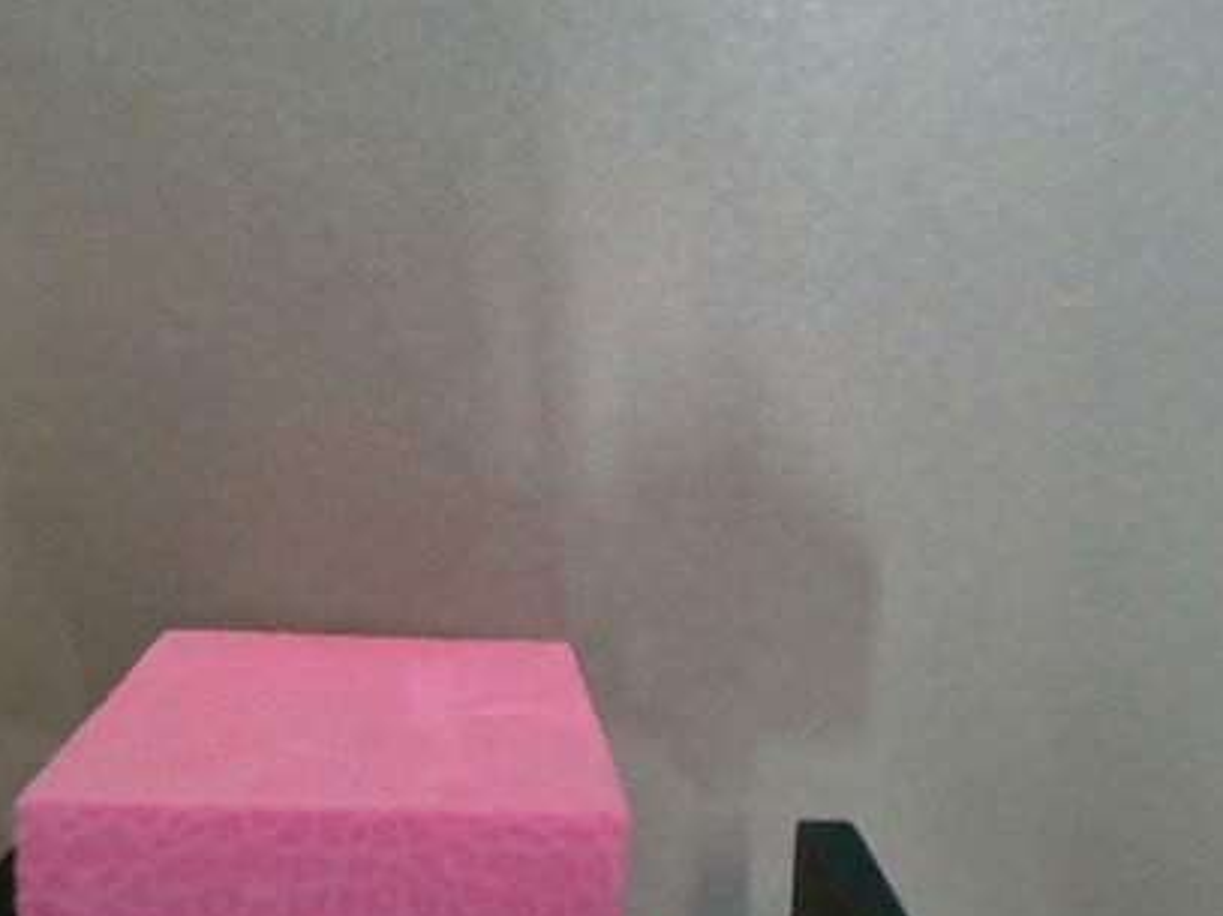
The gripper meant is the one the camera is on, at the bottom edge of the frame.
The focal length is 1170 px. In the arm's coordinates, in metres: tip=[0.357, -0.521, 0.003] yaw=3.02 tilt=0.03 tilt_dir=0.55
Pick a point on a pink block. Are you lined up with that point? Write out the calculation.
Pink block: pixel (320, 863)
Going straight down, the gripper lands at: (453, 879)
Offset right in the picture ~ -0.008 m
Offset up in the picture ~ 0.027 m
Picture right, in the arm's axes = (cos(yaw), sin(yaw)) = (cos(3.02), sin(3.02)) = (-0.993, 0.121)
Picture up, in the arm's axes = (-sin(yaw), cos(yaw)) = (-0.121, -0.993)
Move = offset right * picture right + offset up * picture up = -0.008 * (-0.993, 0.121) + 0.027 * (-0.121, -0.993) = (0.005, -0.028) m
New position = tip + move = (0.357, -0.521) + (0.005, -0.028) = (0.362, -0.549) m
Distance to move = sqrt(0.005**2 + (-0.028)**2) = 0.028 m
Lined up (within 0.02 m)? 0.028 >= 0.02, so no
